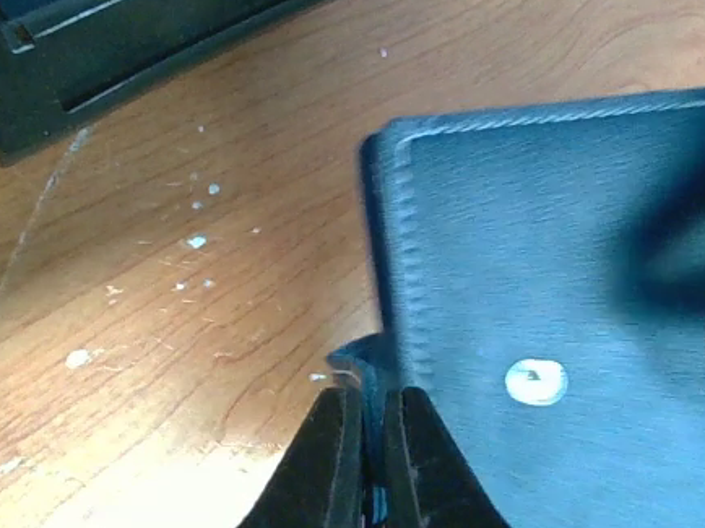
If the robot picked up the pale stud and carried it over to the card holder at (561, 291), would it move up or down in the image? up
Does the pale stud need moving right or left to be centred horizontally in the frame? left
